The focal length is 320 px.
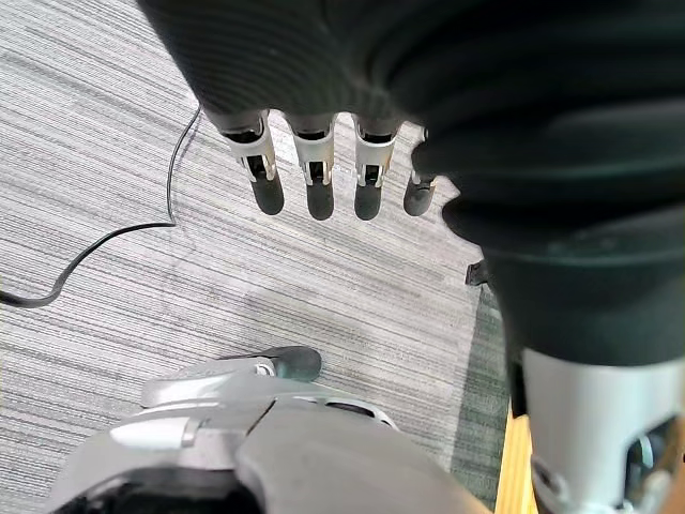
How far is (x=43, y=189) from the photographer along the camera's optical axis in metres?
0.50

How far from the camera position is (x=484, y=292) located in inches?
29.20

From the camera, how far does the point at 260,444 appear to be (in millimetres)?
80

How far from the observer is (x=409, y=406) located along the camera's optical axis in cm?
62.0

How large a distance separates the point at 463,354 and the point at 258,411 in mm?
662

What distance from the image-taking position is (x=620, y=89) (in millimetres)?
40

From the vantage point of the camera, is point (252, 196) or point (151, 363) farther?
point (252, 196)

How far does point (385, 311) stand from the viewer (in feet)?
2.13

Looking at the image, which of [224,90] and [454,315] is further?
[454,315]

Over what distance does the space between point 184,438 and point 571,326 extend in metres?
0.09

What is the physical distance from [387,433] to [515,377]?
45mm

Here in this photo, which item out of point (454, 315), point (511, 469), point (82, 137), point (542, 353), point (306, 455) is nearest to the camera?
point (542, 353)

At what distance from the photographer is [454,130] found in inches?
2.23

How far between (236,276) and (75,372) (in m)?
0.26

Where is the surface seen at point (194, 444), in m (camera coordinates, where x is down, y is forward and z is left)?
(0.045, 0.081, 0.040)

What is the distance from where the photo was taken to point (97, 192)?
0.52m

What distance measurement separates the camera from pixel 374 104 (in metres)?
0.09

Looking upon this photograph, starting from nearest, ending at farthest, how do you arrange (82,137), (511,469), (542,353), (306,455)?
(542,353)
(306,455)
(511,469)
(82,137)

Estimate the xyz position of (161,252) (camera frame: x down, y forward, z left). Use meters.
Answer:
(-0.023, 0.536, 0.315)

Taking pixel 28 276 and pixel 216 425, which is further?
pixel 28 276

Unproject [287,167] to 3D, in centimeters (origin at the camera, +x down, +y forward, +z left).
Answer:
(-19.9, 65.2, 12.9)

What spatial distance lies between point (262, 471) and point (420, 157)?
0.08 metres

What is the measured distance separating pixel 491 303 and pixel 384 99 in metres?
0.74
